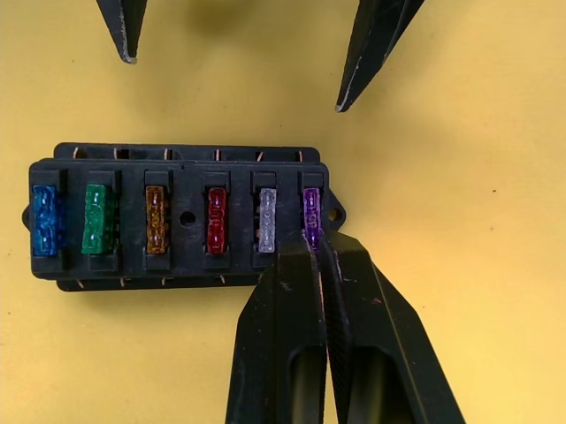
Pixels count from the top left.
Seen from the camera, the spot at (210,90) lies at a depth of 13.5 cm.
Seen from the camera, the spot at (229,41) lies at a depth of 13.6 cm.
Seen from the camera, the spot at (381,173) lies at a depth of 13.6 cm.
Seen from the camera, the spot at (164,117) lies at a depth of 13.3 cm.
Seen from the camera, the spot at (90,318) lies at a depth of 12.7 cm.
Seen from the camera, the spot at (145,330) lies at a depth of 12.7 cm.
